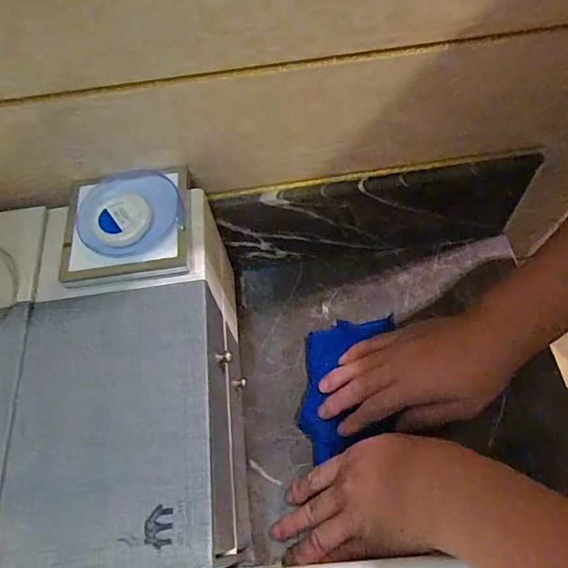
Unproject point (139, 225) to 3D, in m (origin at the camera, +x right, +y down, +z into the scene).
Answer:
(-0.099, -0.040, 0.319)

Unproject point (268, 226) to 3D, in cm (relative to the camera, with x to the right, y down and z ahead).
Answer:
(-1.4, -5.1, 41.2)

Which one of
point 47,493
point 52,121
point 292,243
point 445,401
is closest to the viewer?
point 47,493

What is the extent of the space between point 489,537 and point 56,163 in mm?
364

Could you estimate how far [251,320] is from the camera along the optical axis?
44.2 cm

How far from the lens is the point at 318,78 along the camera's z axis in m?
0.297

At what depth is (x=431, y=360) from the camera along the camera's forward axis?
1.165 ft

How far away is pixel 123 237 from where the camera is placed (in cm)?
31.7

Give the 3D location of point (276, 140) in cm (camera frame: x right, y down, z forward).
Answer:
(-0.6, -10.5, 34.1)

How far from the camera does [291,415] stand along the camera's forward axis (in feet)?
1.306

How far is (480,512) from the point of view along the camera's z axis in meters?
0.245

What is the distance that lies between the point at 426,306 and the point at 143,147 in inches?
11.07

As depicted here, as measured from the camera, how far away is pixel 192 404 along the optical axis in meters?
0.278

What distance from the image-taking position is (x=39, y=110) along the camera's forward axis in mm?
302

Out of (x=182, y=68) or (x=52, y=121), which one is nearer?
(x=182, y=68)

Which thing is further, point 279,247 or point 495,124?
point 279,247

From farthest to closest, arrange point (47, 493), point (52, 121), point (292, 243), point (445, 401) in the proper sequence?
point (292, 243) → point (445, 401) → point (52, 121) → point (47, 493)

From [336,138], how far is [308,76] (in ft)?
0.196

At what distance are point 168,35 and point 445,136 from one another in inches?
8.35

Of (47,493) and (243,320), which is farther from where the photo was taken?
(243,320)

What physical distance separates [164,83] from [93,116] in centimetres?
5.8

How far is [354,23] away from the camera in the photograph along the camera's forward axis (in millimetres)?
268

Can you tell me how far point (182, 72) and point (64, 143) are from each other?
0.351 feet
